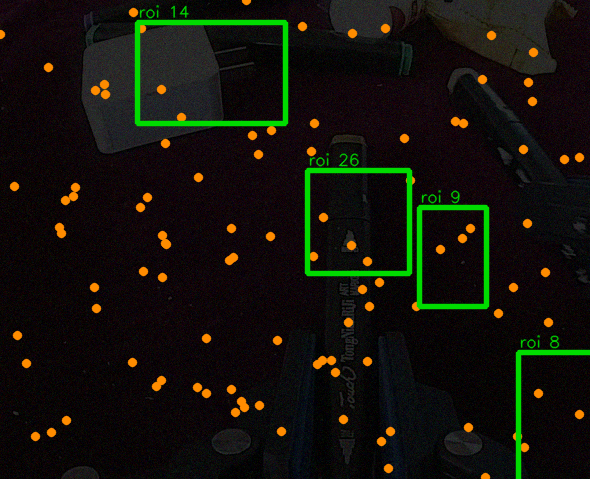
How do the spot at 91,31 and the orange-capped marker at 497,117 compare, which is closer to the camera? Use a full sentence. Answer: Depth-wise, of the spot at 91,31 and the orange-capped marker at 497,117, the nearer is the orange-capped marker at 497,117.
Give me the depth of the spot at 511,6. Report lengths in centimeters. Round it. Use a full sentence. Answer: The z-distance from the camera to the spot at 511,6 is 19cm.
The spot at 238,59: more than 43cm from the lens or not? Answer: No.
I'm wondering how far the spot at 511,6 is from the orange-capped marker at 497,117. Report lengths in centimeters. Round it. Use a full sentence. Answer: The straight-line distance between the orange-capped marker at 497,117 and the spot at 511,6 is 8cm.
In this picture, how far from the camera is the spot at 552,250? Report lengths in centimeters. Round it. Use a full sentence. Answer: The range from the camera to the spot at 552,250 is 15cm.
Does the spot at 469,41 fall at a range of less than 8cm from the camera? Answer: No.
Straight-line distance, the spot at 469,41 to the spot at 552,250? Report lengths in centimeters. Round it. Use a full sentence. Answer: From the spot at 469,41 to the spot at 552,250 it is 11cm.
